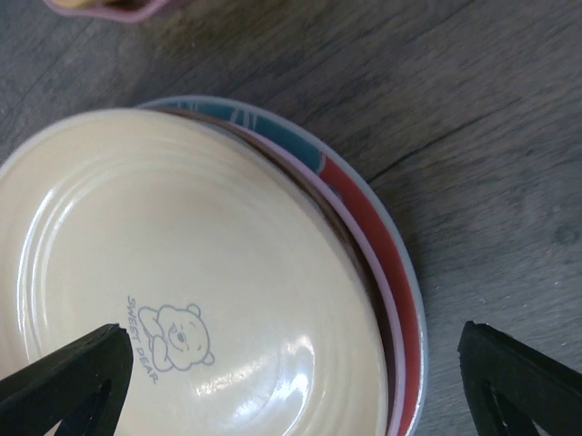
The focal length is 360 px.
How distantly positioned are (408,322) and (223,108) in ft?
0.378

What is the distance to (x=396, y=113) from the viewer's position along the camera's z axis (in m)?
0.152

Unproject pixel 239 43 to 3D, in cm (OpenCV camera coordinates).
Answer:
(-2.4, -8.6, 17.2)

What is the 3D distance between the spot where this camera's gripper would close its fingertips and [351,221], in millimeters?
50

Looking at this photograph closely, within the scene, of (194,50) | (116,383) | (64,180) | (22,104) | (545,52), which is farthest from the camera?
(22,104)

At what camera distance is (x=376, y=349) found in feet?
0.388

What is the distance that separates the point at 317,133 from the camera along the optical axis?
6.51 inches

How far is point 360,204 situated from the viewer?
136 mm

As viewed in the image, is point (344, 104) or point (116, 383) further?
point (344, 104)

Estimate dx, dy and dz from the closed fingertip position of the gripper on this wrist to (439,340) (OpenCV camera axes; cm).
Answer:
(6.7, 2.1, 6.4)

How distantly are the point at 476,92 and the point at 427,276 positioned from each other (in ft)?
0.260

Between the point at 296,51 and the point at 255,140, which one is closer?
the point at 255,140

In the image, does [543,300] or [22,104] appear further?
[22,104]

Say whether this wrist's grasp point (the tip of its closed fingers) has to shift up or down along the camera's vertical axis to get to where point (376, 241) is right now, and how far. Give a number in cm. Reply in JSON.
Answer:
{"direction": "up", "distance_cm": 2.5}

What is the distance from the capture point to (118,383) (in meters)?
0.088

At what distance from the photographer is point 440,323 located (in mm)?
158

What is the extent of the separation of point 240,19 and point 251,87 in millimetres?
33

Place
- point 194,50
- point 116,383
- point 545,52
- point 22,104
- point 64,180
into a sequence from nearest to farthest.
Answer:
point 116,383, point 545,52, point 64,180, point 194,50, point 22,104

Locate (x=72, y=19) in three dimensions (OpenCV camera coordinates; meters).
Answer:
(-0.128, -0.117, 0.207)

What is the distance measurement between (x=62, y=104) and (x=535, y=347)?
285 mm

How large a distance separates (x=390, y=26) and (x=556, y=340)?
0.478 feet

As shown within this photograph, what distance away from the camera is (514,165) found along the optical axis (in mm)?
139

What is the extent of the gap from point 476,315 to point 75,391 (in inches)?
5.85

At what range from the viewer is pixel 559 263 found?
13.8 cm

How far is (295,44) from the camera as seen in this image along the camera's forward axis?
0.533 ft

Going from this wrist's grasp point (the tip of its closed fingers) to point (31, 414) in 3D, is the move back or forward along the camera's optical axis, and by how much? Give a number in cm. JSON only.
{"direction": "back", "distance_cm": 3.5}

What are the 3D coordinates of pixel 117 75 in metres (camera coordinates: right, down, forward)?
(-0.098, -0.082, 0.202)
